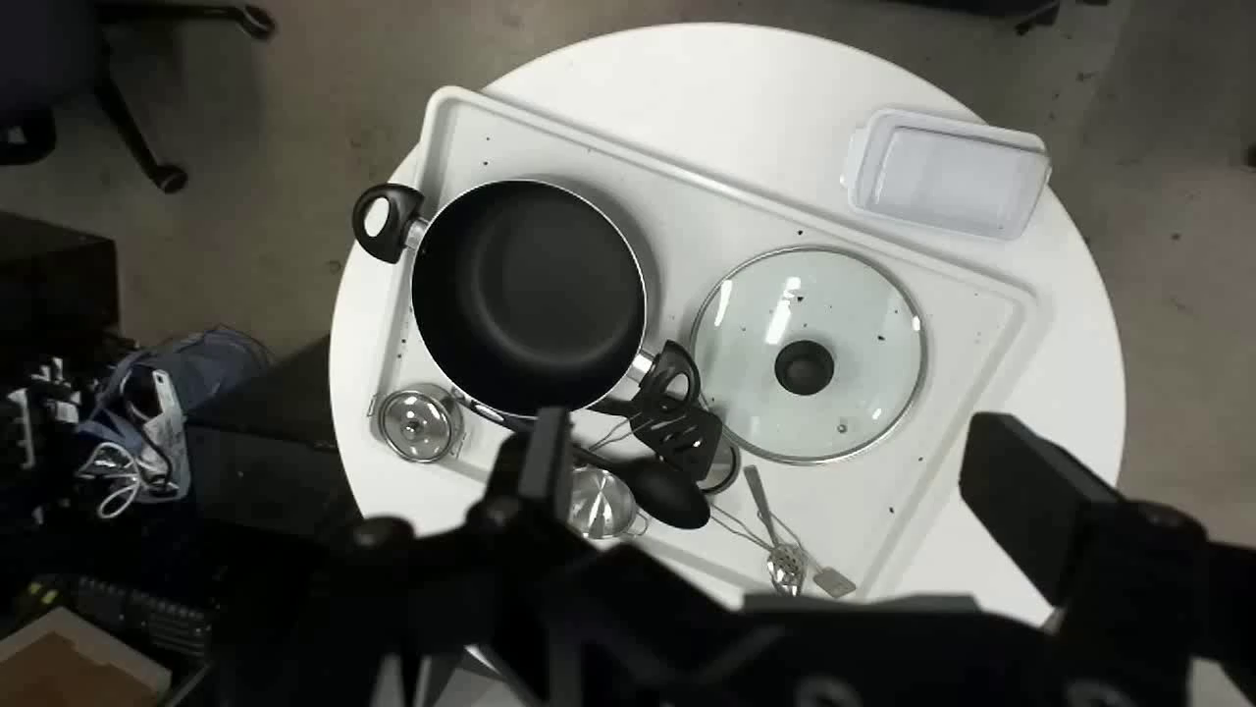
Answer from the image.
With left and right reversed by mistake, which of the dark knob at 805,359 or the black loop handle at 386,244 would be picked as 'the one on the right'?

the black loop handle

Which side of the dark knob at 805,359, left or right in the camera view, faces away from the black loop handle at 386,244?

right

